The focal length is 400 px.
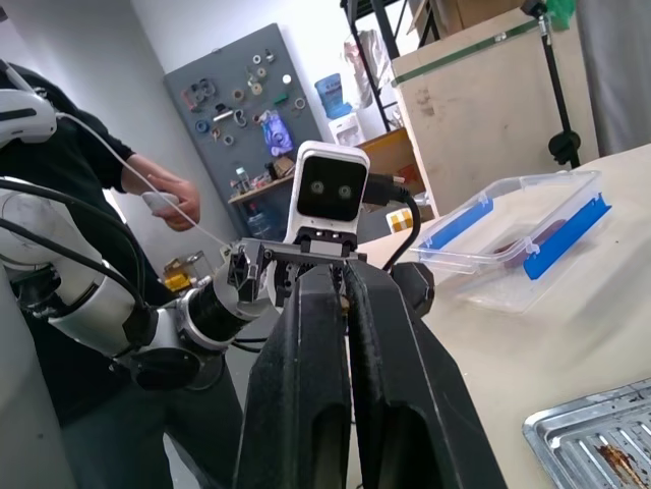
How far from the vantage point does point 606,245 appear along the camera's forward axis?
0.420 m

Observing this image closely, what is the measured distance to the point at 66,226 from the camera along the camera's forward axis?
31.0 centimetres

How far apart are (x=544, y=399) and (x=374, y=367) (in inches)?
10.95

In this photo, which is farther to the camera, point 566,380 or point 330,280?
point 566,380

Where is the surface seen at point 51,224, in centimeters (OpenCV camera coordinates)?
(-19.7, -1.4, 29.4)

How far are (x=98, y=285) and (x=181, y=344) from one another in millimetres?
91

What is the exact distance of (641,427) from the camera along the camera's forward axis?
230mm

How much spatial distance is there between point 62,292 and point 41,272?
0.022 m

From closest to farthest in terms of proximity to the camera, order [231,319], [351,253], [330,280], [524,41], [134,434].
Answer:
1. [330,280]
2. [351,253]
3. [231,319]
4. [134,434]
5. [524,41]

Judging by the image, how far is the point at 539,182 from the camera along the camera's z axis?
570 millimetres

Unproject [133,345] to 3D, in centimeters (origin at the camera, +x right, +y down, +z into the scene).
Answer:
(-16.4, 9.1, 35.6)

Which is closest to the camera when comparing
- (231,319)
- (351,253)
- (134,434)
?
(351,253)

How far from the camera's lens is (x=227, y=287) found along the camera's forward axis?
0.348 m

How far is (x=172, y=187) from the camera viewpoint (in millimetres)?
805

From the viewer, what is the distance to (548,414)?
26.0cm

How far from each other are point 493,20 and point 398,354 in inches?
55.29

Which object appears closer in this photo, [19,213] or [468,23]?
[19,213]

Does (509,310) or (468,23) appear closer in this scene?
(509,310)

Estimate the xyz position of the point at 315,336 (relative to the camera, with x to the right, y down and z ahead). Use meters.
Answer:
(0.000, 0.015, 0.066)

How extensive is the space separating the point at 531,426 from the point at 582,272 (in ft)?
0.674

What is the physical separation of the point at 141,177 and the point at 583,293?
754 millimetres

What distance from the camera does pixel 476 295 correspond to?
0.431 meters

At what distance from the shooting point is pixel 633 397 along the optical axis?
24.5 centimetres
